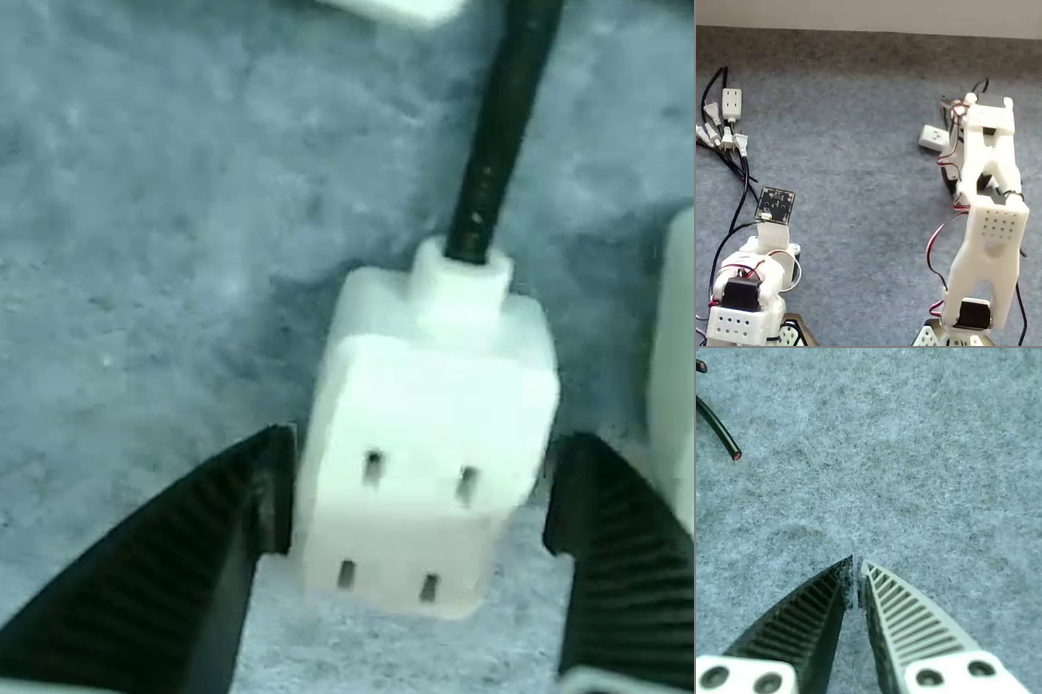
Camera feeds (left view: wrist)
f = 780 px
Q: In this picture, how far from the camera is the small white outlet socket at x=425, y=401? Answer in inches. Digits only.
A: 4.3
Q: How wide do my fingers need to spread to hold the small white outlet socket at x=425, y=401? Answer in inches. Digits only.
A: 1.3
